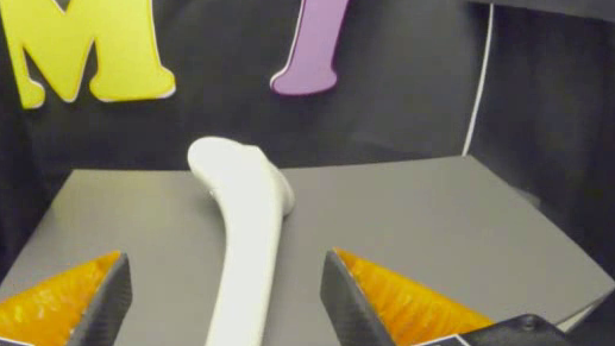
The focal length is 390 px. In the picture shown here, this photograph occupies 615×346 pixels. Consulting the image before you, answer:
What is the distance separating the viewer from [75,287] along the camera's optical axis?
10.5cm

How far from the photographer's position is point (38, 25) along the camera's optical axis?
0.471 meters

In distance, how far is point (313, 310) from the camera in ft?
0.912

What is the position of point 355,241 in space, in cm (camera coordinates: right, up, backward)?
(4.6, -7.4, -36.0)

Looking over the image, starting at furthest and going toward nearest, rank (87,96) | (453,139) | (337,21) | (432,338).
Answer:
1. (453,139)
2. (337,21)
3. (87,96)
4. (432,338)

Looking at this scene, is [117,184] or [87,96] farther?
[87,96]

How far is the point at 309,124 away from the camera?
32.91 inches

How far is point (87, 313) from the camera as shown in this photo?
9.2 centimetres

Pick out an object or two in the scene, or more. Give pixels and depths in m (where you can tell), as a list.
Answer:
- thin white cable [481, 80]
- grey table [472, 234]: 0.372 m

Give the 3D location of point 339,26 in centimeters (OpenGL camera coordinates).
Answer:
(7.4, 33.1, -73.1)

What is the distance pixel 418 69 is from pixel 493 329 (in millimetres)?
794

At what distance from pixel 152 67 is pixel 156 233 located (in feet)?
1.313

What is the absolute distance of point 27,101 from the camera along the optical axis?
0.534 m

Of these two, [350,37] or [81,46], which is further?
[350,37]

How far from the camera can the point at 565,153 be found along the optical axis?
24.46 inches

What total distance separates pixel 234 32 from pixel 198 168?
1.404 feet

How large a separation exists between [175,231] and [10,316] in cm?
27.4

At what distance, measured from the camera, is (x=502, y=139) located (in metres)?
0.779
